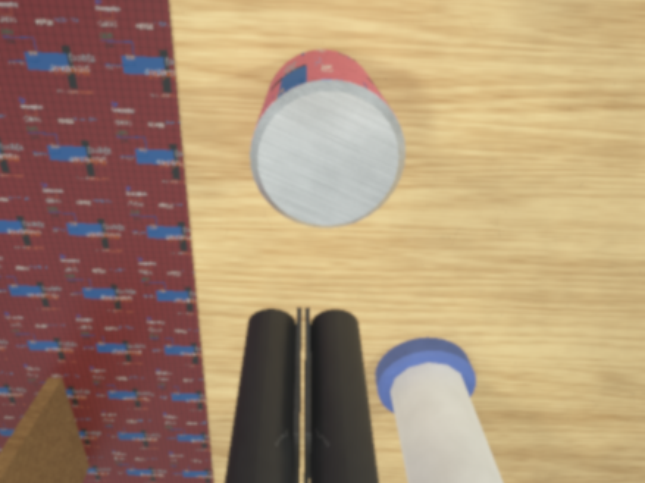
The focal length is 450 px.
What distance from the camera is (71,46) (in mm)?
1075

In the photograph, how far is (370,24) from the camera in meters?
0.28

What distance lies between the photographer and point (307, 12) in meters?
0.28

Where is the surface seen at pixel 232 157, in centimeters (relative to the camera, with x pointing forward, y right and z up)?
(32.1, -6.5, 6.1)

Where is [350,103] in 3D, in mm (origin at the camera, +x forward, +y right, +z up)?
(197, 12, 61)

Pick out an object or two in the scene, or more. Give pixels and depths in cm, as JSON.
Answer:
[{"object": "can", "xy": [326, 143], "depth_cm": 20.5}]

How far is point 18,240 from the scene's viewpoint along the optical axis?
1.34 metres

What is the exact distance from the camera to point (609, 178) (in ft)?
1.12

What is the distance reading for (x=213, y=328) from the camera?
0.40 meters

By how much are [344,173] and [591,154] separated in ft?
0.72

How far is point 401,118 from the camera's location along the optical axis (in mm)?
311

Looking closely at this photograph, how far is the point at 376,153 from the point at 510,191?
0.581 feet

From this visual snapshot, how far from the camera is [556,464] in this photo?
514 mm
